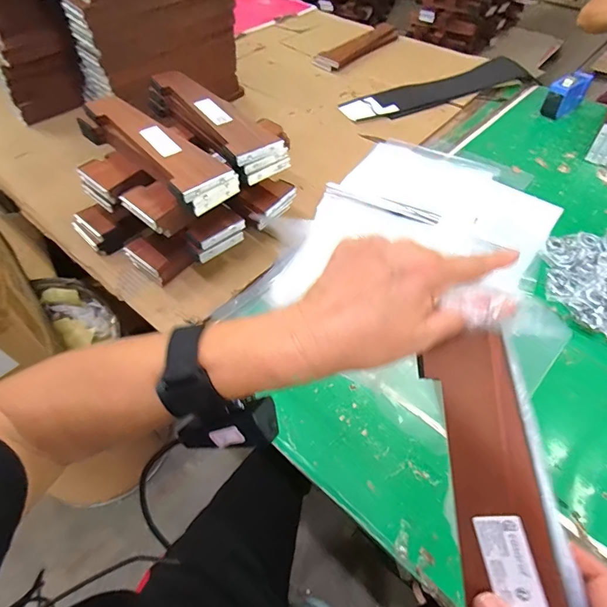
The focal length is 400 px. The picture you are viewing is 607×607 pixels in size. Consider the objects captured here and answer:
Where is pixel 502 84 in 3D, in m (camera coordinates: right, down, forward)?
(0.510, -0.562, 1.031)

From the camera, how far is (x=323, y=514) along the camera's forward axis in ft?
3.235

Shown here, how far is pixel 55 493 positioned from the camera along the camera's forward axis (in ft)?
2.988

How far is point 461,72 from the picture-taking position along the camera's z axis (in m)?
1.040

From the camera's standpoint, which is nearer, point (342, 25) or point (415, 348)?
point (415, 348)

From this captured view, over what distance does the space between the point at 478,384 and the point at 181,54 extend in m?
0.878

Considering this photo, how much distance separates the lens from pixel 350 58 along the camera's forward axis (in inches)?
43.17

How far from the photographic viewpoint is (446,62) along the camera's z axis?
1065 millimetres

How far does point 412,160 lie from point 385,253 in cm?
66.7

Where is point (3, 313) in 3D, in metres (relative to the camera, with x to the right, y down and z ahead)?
(-0.368, 0.012, 0.493)

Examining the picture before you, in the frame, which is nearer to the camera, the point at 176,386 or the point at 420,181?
the point at 176,386

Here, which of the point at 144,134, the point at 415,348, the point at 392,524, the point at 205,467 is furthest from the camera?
the point at 205,467

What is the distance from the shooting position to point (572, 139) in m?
0.898

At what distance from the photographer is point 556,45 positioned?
2.165 metres

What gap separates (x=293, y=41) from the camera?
3.847 ft

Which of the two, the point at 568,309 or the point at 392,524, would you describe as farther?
the point at 568,309

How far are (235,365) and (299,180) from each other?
2.055 ft

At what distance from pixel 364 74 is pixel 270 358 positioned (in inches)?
41.03

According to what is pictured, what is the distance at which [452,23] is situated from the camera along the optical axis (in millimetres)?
1842

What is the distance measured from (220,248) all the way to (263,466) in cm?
36.2

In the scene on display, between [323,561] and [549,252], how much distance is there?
2.722 feet

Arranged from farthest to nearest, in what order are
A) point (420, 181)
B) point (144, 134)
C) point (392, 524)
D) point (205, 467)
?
point (205, 467)
point (420, 181)
point (144, 134)
point (392, 524)

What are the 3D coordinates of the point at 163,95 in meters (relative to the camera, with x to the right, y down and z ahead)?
(-0.239, -0.356, 0.687)
